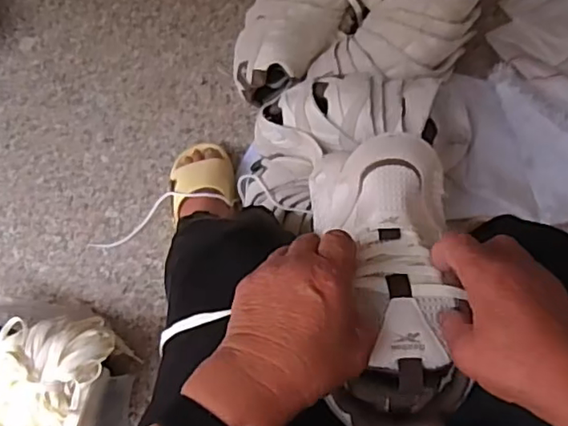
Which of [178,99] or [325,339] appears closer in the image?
[325,339]

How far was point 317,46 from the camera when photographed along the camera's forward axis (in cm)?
97.3

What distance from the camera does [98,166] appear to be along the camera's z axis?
0.979 metres

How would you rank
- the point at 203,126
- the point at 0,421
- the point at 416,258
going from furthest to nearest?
the point at 203,126 → the point at 0,421 → the point at 416,258

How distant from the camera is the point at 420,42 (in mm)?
918

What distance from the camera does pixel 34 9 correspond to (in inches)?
43.92

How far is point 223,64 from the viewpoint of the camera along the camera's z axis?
1064 mm

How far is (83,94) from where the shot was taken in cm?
103.6

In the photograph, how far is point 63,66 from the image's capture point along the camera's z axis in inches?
41.72

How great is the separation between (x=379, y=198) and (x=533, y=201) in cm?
56.0

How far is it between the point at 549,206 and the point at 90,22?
868 mm

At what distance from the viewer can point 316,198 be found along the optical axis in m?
0.522

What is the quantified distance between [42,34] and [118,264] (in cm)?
50.5

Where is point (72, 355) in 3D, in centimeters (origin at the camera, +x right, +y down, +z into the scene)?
(-24.4, 16.4, 65.1)

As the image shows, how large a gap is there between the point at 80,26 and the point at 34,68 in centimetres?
12.3

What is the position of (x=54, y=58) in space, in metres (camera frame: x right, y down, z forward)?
(-0.431, -0.289, 1.066)

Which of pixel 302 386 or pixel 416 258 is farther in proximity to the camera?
pixel 416 258

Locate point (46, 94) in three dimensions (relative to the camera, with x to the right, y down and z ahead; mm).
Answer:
(-435, -216, 1037)

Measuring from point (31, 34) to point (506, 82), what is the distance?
85.6 centimetres

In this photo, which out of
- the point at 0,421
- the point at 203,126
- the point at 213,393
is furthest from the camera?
the point at 203,126

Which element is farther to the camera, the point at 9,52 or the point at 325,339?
the point at 9,52

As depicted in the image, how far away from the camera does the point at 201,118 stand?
1017 millimetres

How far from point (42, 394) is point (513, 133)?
2.555ft
